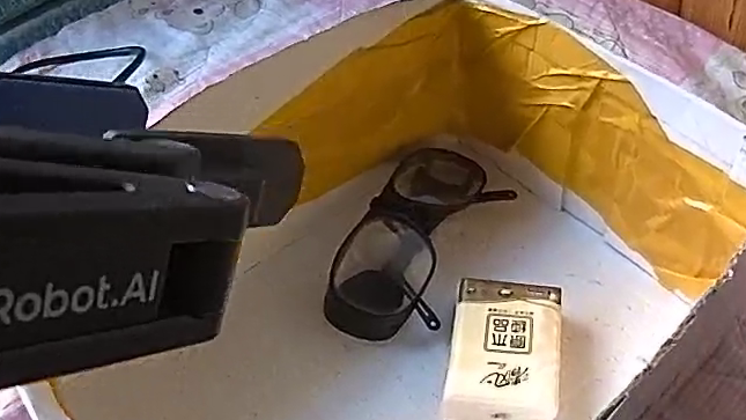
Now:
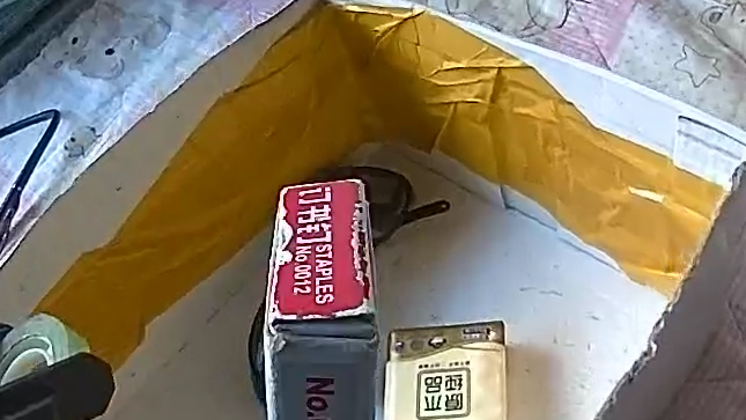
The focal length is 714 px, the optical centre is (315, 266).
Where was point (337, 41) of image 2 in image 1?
[454, 35]
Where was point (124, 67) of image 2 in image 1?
[213, 27]
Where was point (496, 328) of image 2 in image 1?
[555, 292]
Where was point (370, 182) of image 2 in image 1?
[448, 164]
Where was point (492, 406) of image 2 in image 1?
[549, 351]
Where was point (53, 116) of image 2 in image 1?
[138, 52]
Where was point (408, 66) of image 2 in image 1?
[514, 69]
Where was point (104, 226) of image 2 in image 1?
[235, 127]
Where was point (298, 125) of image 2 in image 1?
[403, 97]
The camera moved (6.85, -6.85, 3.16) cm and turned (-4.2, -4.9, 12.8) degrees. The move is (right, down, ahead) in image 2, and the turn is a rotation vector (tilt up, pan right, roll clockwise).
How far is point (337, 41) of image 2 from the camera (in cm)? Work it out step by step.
Match in image 1: (454, 35)
Lens distortion: too large to triangulate
Depth by eye ≈ 35.0 cm
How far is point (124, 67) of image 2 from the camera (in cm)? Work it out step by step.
Match in image 1: (213, 27)
Lens distortion: too large to triangulate
Depth by eye ≈ 55.9 cm
